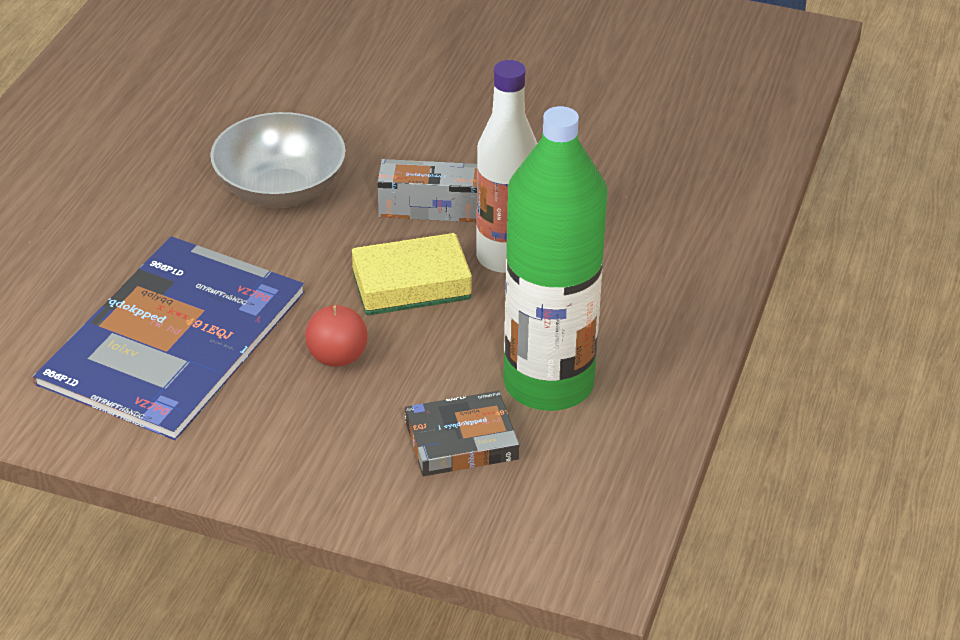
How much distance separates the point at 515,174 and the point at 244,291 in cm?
36.7

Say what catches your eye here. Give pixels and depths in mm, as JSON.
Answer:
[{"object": "book", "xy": [170, 337], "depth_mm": 1888}, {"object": "box", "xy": [461, 433], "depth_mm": 1782}]

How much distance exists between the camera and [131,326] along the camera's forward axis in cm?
189.9

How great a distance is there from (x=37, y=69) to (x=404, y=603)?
910 mm

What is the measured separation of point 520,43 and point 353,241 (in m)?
0.408

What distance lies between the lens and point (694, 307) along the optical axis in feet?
6.383

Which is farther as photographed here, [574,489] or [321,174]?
[321,174]

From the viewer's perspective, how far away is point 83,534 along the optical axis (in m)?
2.774

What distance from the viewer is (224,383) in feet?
6.092

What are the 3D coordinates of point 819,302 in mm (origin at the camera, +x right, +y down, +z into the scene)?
(553, -29, 3159)

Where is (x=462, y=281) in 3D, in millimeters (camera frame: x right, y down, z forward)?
(-17, -38, 1931)

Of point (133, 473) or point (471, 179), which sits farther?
point (471, 179)

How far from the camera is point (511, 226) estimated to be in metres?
1.718

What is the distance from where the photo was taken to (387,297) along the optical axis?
1.921 metres

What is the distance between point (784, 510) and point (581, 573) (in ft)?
3.901

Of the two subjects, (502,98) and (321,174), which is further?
(321,174)

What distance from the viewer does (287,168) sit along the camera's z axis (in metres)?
2.101

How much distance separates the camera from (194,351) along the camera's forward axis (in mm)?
1873
